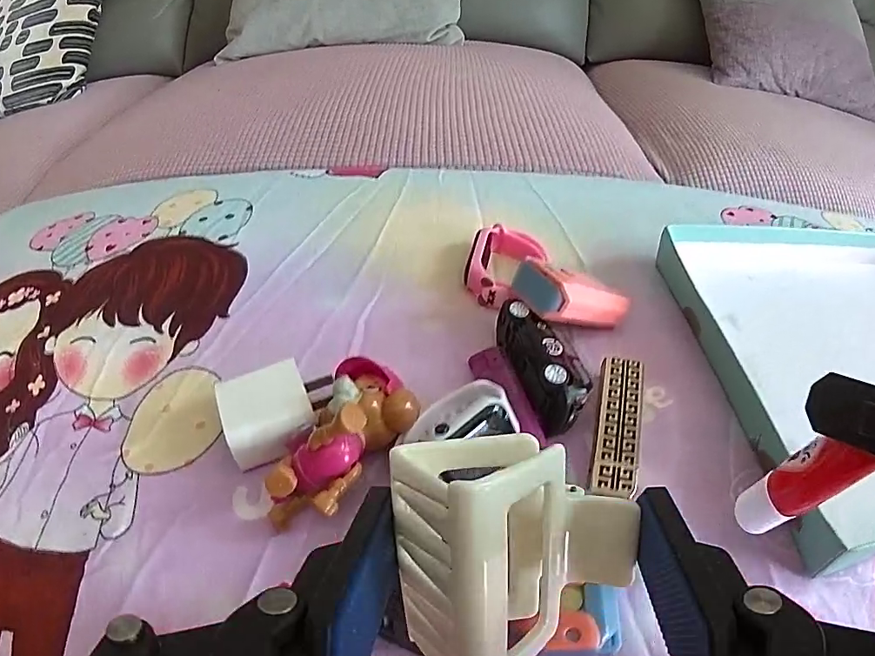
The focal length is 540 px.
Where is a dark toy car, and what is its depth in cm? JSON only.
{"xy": [551, 374], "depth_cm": 23.6}
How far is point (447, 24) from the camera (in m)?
0.73
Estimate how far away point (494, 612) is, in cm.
9.9
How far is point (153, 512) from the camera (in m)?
0.20
